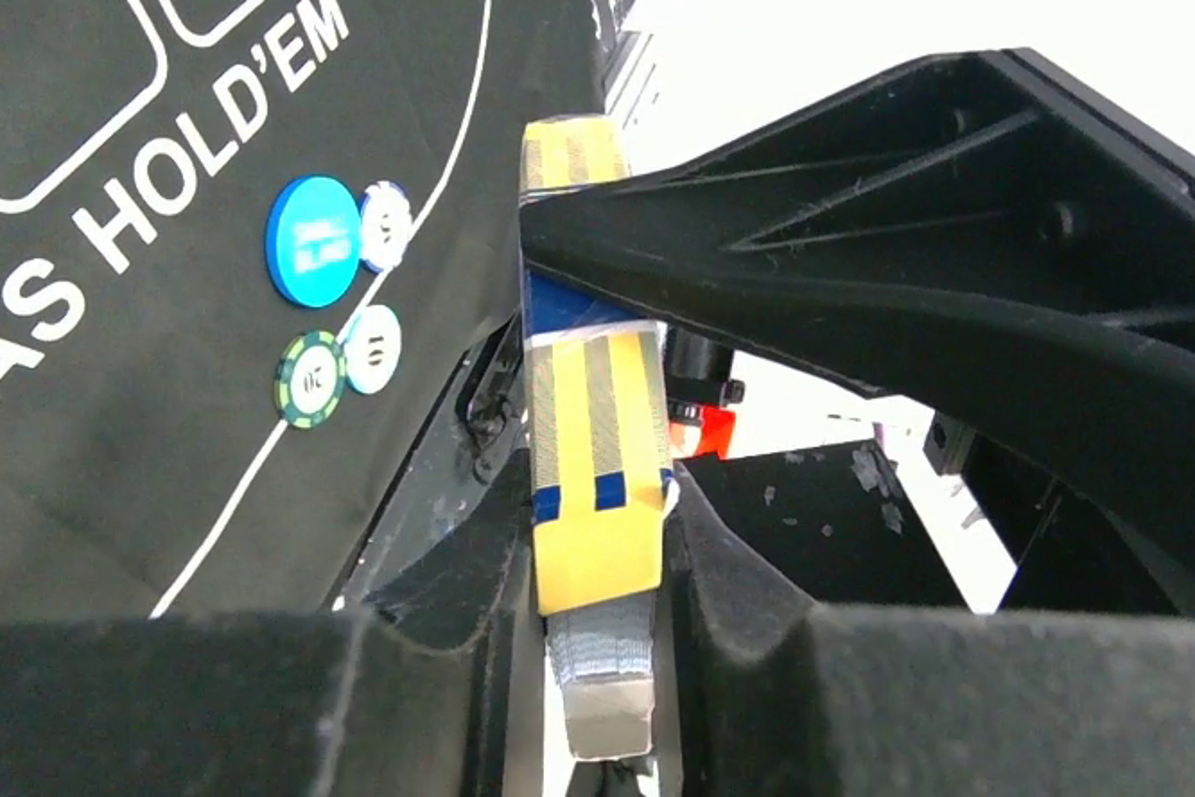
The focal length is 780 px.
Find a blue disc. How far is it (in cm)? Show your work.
Pixel: (313, 239)
Edges: (314, 176), (314, 307)
Apparent span = 307 - 176 = 131 px
Physical span ≈ 5.0 cm
Depth = focal length · physical span / apparent span = 780 · 5.0 / 131 = 29.8 cm
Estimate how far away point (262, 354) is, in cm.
28.8
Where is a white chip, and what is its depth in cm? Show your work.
Pixel: (372, 343)
Edges: (372, 306), (372, 394)
Apparent span = 394 - 306 = 88 px
Physical span ≈ 4.0 cm
Depth = focal length · physical span / apparent span = 780 · 4.0 / 88 = 35.5 cm
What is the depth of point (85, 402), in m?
0.222
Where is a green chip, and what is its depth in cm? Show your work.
Pixel: (313, 365)
Edges: (310, 332), (310, 428)
Apparent span = 428 - 332 = 96 px
Physical span ≈ 3.9 cm
Depth = focal length · physical span / apparent span = 780 · 3.9 / 96 = 31.7 cm
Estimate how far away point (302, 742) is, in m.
0.038
